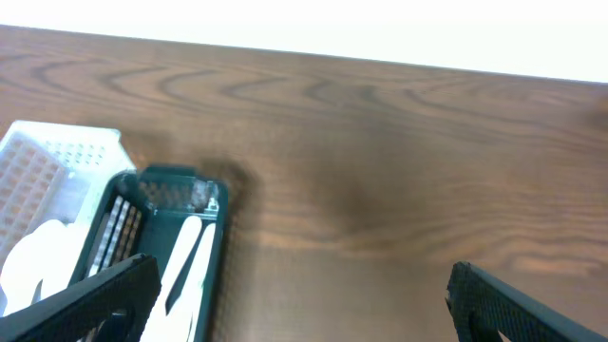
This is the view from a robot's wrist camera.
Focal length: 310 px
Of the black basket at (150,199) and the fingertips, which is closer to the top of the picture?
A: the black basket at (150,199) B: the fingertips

A

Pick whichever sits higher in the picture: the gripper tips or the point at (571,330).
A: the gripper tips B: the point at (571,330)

A

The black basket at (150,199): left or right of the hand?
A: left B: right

A

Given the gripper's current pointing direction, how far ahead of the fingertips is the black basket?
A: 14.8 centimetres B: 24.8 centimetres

B

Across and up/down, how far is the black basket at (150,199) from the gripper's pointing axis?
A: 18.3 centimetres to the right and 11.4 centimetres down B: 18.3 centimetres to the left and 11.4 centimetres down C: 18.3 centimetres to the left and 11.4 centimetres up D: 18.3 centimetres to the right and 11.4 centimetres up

B

